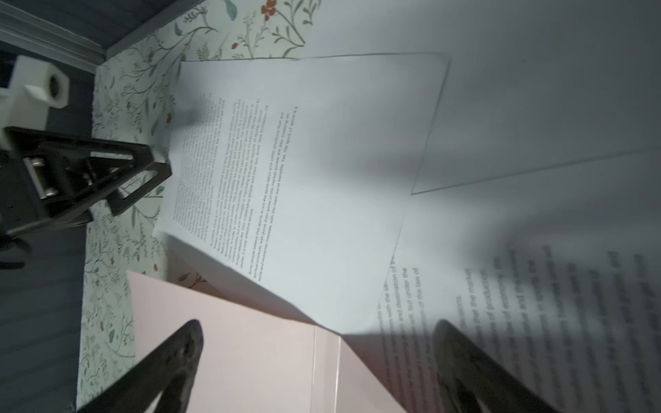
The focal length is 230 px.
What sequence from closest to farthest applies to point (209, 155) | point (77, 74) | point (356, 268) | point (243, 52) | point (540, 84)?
point (540, 84) < point (356, 268) < point (243, 52) < point (209, 155) < point (77, 74)

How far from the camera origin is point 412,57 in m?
0.138

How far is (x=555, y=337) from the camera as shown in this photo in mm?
103

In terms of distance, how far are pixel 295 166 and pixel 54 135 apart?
17.7 cm

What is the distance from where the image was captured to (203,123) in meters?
0.256

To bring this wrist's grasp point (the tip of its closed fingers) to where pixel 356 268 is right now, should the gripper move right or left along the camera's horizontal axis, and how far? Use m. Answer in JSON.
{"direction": "right", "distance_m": 0.026}

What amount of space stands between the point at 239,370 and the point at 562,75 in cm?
29.1

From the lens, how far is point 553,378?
0.103 metres

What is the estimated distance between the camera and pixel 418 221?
0.135 meters

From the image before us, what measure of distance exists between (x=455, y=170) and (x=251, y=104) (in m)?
0.177

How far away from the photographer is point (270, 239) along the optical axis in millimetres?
198

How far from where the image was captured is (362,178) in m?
0.154

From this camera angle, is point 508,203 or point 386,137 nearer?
point 508,203

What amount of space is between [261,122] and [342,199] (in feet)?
0.341

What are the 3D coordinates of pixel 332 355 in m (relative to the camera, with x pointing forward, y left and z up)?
(0.163, -0.009, -0.102)

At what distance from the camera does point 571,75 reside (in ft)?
0.333

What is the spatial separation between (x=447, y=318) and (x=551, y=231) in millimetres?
62

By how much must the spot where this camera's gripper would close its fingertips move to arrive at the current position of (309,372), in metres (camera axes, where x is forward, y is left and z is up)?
(0.078, 0.006, -0.070)

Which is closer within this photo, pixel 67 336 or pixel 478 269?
pixel 478 269

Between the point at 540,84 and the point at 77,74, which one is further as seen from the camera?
the point at 77,74

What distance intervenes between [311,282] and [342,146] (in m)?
0.096

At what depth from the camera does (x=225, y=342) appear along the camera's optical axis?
0.737 ft

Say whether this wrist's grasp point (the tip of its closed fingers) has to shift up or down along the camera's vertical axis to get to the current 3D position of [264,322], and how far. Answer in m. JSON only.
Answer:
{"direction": "down", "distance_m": 0.047}

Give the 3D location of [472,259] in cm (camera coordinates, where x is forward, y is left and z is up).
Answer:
(12.0, -7.9, -2.9)

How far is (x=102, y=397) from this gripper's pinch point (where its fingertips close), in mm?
65

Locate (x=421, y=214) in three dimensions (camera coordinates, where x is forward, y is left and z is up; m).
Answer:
(0.134, -0.059, -0.007)

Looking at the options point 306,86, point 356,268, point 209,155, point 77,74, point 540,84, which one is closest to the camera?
point 540,84
